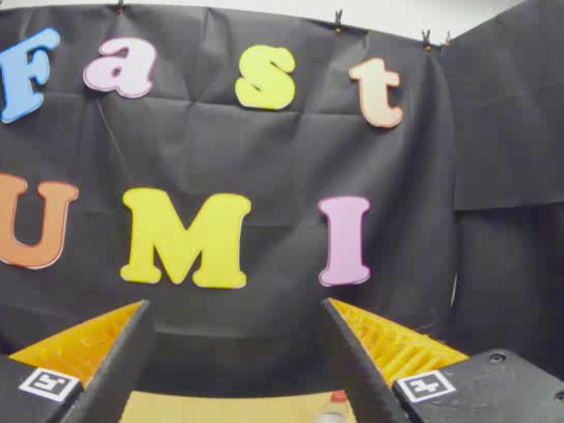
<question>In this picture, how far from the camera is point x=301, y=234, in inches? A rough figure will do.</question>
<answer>38in</answer>
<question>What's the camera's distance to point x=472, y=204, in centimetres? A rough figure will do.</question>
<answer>99cm</answer>
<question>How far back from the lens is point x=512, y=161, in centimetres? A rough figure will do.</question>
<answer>85cm</answer>
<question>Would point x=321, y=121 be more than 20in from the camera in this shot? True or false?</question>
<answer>true</answer>
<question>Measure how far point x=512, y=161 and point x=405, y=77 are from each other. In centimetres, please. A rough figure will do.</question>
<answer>56cm</answer>
